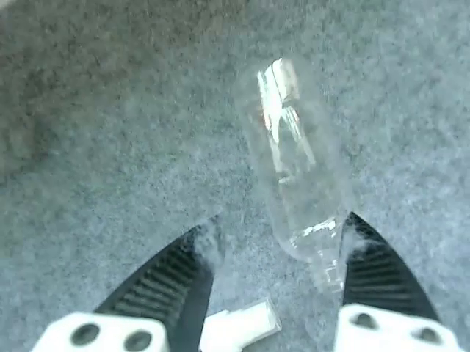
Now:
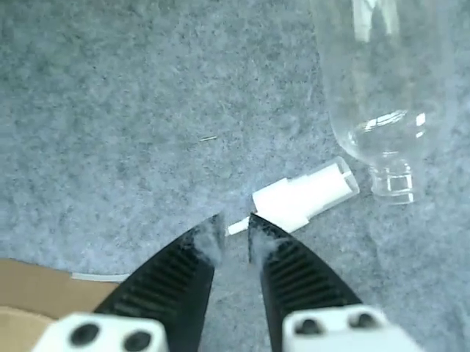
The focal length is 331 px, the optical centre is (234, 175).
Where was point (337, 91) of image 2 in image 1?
[262, 214]
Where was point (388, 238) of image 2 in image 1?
[324, 334]
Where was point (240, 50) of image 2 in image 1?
[192, 191]
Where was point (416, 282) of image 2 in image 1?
out of view
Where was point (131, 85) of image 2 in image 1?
[117, 220]
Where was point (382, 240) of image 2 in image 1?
[320, 337]
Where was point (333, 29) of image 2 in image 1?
[253, 173]
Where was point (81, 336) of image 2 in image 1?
on the gripper
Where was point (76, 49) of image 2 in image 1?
[81, 199]
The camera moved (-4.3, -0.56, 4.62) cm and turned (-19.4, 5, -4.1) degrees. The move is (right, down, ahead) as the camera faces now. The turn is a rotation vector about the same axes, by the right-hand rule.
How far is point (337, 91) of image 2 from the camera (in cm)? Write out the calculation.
In image 1: (262, 214)
Lens distortion: small
With the camera's turn undone = (262, 214) rotated by (19.4, -5, 4.1) degrees = (234, 102)
Shift in x = 234 − 337 = -103 px
Pixels from centre = 234 − 234 = 0 px
Depth = (focal length × move right − pixels from centre × move ahead) / shift = (331 × (-4.3) − 0 × 4.62) / (-103) = (-1423.3 − 0) / (-103) = -1423.3 / (-103) = 13.8 cm
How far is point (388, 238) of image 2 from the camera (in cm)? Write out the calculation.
In image 1: (324, 334)
Lens distortion: small
With the camera's turn undone = (324, 334) rotated by (19.4, -5, 4.1) degrees = (280, 214)
Shift in x = 280 − 388 = -108 px
Pixels from centre = 280 − 234 = 46 px
Depth = (focal length × move right − pixels from centre × move ahead) / shift = (331 × (-4.3) − 46 × 4.62) / (-108) = (-1423.3 − 212.52) / (-108) = -1635.82 / (-108) = 15.1 cm
